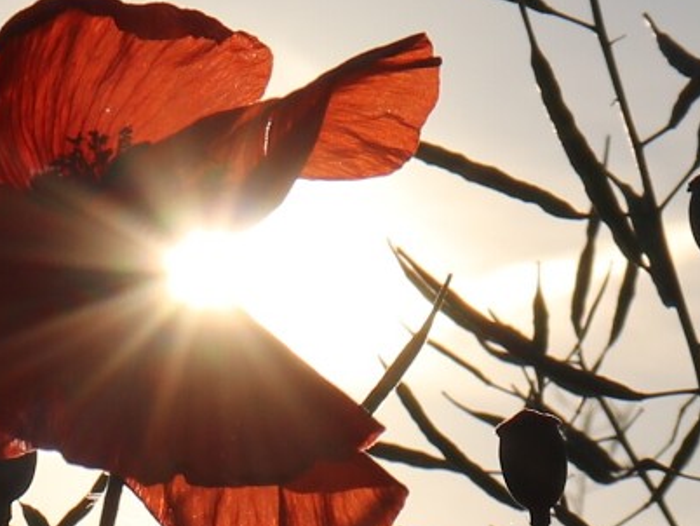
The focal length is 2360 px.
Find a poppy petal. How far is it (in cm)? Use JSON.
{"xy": [94, 350], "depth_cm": 31.1}
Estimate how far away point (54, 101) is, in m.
0.337
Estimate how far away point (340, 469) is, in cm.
30.7
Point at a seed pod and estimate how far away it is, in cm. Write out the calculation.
Pixel: (533, 458)
Edge pixels: (525, 410), (542, 511)
Apparent span = sqrt((542 - 525)**2 + (511 - 410)**2) = 102 px
Physical span ~ 1.5 cm
Distance = focal length * physical span / apparent span = 2360 * 1.5 / 102 = 34.7 cm
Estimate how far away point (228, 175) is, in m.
0.330
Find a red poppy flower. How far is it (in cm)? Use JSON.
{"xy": [96, 289], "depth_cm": 31.2}
